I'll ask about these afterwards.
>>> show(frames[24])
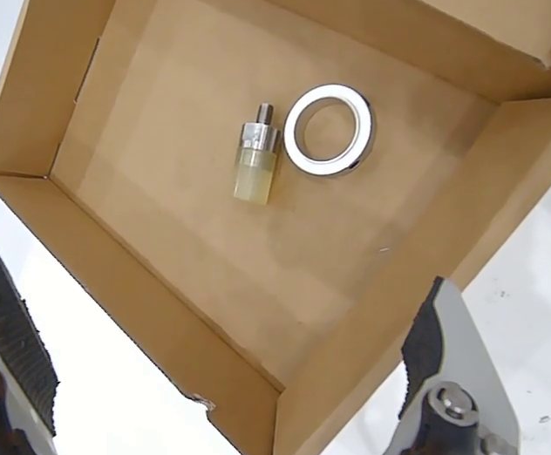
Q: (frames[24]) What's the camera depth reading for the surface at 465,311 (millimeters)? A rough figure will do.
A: 111
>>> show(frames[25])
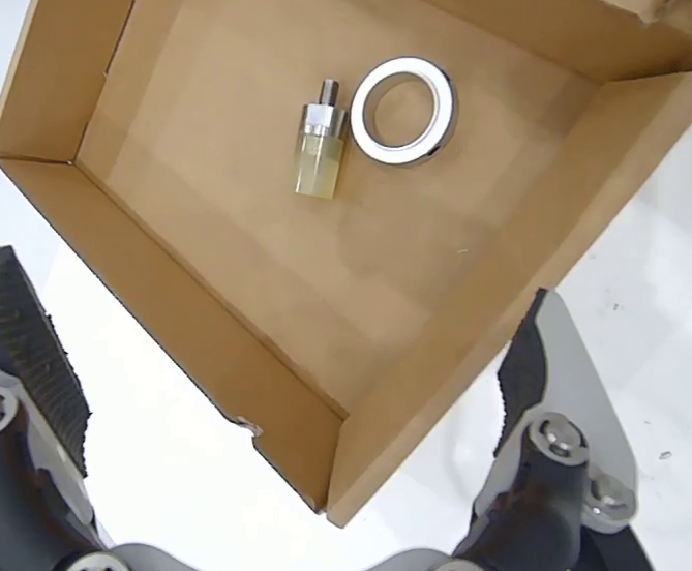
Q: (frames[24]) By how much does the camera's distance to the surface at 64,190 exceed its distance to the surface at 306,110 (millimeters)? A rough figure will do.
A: 90
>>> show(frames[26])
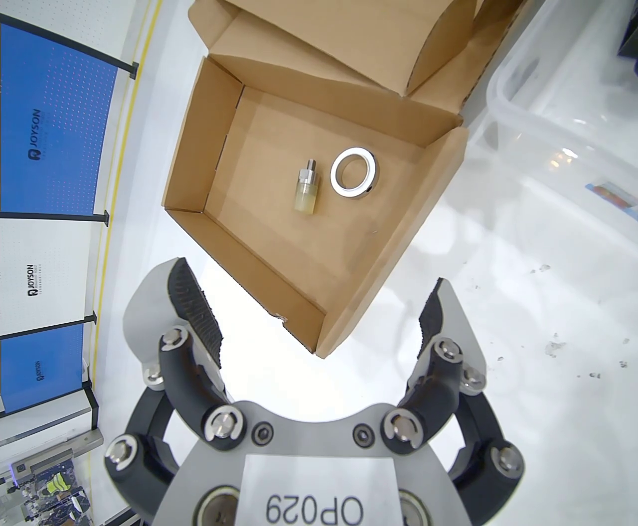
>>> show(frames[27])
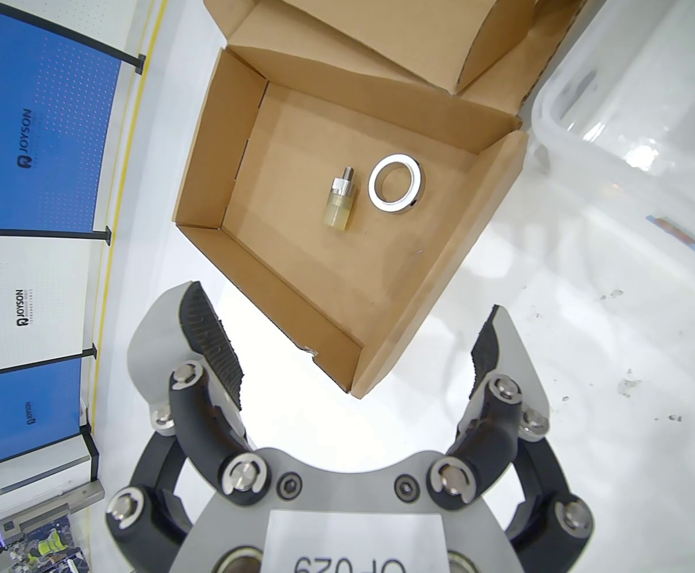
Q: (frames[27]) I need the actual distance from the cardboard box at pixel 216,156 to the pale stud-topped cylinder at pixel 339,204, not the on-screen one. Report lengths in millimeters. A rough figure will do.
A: 187
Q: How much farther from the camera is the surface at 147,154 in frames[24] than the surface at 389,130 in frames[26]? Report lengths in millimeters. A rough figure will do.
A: 92
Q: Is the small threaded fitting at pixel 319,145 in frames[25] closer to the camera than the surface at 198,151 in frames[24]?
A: yes
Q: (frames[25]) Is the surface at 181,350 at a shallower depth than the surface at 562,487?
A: no
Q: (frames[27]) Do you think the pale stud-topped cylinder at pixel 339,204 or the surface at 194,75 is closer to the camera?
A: pale stud-topped cylinder at pixel 339,204
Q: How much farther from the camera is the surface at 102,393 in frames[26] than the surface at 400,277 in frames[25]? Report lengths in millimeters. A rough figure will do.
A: 2506
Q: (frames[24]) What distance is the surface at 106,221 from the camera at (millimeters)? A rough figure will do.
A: 326
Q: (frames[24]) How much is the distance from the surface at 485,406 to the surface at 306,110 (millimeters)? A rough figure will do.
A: 198
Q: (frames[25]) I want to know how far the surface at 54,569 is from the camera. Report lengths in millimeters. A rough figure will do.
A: 61
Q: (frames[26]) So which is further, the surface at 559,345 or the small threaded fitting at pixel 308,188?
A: small threaded fitting at pixel 308,188
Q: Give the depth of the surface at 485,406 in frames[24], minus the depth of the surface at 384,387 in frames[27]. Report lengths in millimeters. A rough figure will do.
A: -191
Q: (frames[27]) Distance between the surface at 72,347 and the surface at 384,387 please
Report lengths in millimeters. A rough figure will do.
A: 3333
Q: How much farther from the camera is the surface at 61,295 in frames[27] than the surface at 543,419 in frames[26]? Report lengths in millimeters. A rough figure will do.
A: 1875
